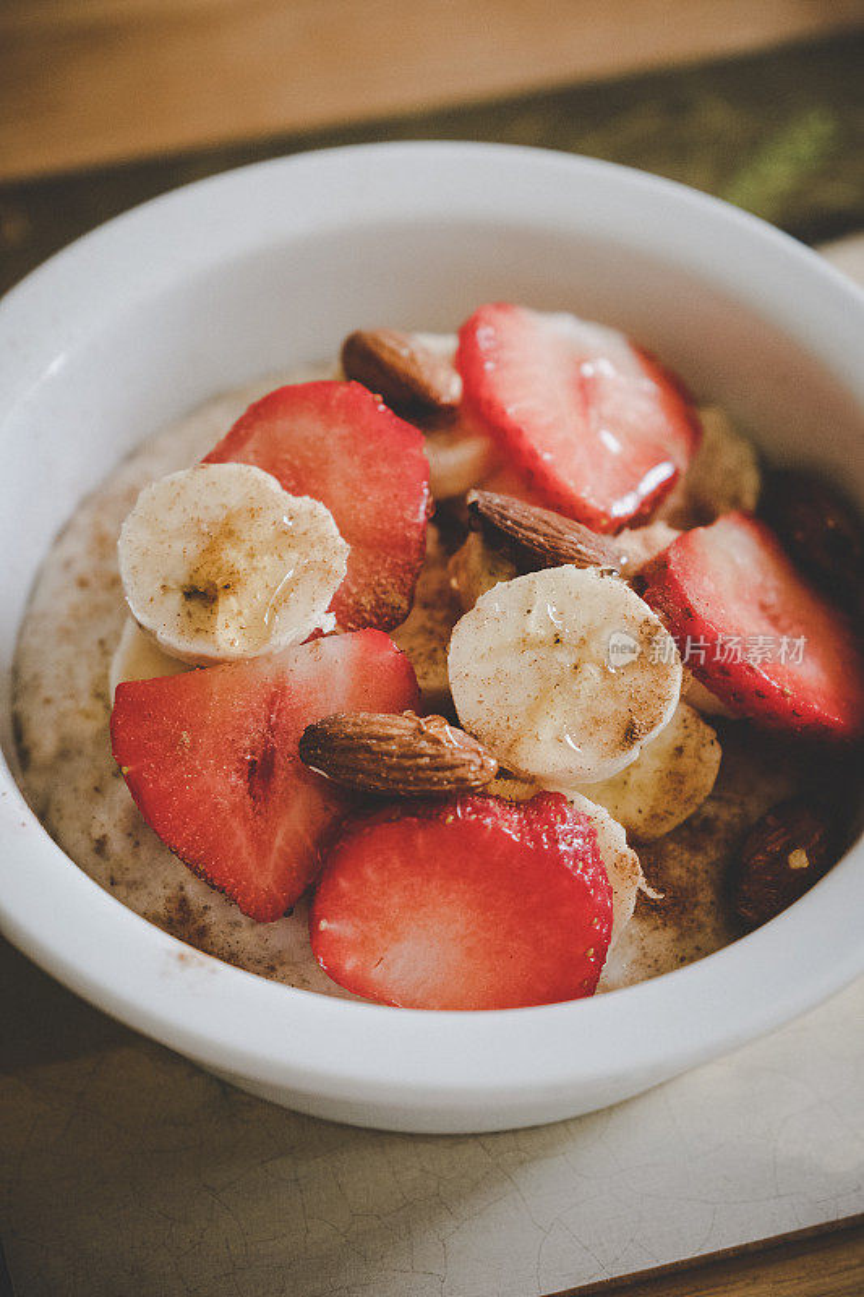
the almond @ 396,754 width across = 0.01 m.
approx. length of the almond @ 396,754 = 0.02 m.
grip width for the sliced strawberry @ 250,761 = 0.03 m.
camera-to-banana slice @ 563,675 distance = 0.21 m.
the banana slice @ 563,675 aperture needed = 0.03 m.
